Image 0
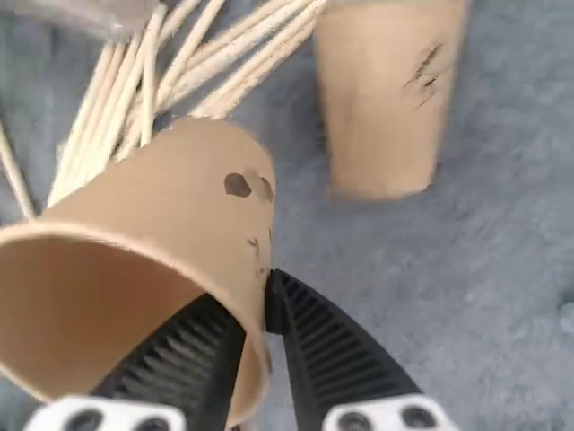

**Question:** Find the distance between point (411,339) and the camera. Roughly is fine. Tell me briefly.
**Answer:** Roughly 287 millimeters.

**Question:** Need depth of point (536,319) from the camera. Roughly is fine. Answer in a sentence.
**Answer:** Point (536,319) sits about 294 millimeters away.

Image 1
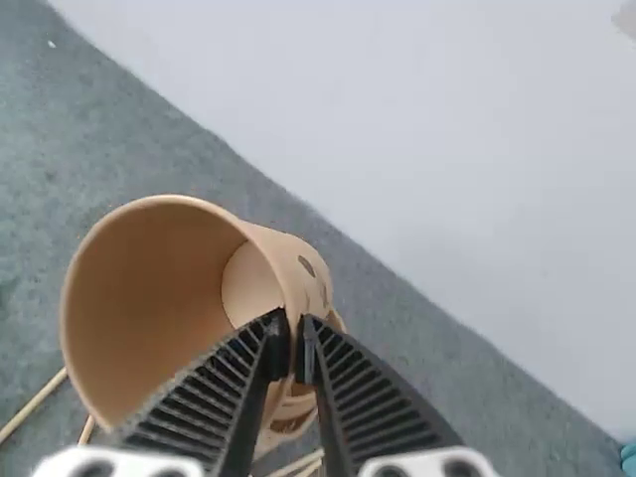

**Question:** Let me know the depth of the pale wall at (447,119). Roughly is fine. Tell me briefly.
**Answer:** 438 millimeters, roughly.

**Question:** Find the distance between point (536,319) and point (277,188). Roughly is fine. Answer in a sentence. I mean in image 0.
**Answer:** It comes to 212 millimeters.

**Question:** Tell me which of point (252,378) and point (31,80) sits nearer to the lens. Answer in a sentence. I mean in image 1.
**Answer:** Point (252,378) is closest.

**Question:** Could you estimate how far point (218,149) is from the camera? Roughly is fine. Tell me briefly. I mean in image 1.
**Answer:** About 554 millimeters from the camera.

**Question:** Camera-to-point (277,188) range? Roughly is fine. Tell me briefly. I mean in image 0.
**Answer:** 257 millimeters.

